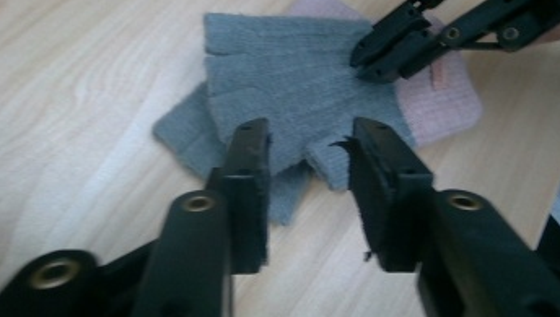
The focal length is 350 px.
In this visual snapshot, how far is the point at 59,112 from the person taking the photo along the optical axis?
0.644 feet

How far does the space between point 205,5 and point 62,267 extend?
0.704ft

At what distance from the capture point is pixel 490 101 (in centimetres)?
26.0

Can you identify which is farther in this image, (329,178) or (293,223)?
(293,223)

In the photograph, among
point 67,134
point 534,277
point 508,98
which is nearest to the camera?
point 534,277

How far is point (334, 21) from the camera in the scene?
8.57 inches

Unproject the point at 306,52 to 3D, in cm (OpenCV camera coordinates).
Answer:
(1.6, -6.3, 20.9)

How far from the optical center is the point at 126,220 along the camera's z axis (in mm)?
185

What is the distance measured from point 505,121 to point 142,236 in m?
0.258

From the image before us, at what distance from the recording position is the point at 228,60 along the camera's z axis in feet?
0.624

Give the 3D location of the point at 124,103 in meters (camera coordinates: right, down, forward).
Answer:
(-0.090, -0.032, 0.205)

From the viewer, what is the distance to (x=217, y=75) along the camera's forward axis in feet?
0.614

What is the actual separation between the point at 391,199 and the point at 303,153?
0.105 m

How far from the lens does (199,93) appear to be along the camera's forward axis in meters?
0.206

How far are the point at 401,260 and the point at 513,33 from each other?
0.123 m

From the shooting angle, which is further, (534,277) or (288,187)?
(288,187)

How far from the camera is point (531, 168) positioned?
247 mm

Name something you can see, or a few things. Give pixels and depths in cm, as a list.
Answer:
- top glove (292, 82): 20.2 cm
